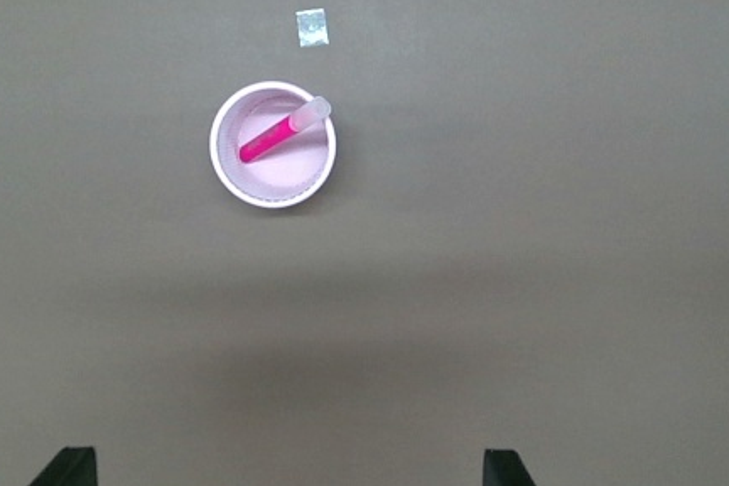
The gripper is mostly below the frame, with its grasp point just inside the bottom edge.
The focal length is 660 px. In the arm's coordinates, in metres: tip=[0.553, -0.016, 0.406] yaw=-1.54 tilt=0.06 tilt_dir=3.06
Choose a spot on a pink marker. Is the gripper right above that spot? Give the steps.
Pink marker: at (313, 112)
Spot straight below the gripper: (325, 217)
Error right in the image: about -0.005 m
Error up in the image: about 0.090 m
Image right, in the arm's axes = (cos(yaw), sin(yaw)) = (cos(-1.54), sin(-1.54)) = (0.031, -1.000)
Image up, in the arm's axes = (-sin(yaw), cos(yaw)) = (1.000, 0.031)
Move = error right * image right + error up * image up = -0.005 * (0.031, -1.000) + 0.090 * (1.000, 0.031) = (0.090, 0.008) m
Goal = tip + move = (0.553, -0.016) + (0.090, 0.008) = (0.643, -0.008) m
Distance to move = sqrt(0.090^2 + 0.008^2) = 0.090 m
Lined up (within 0.02 m)? 0.090 >= 0.02, so no
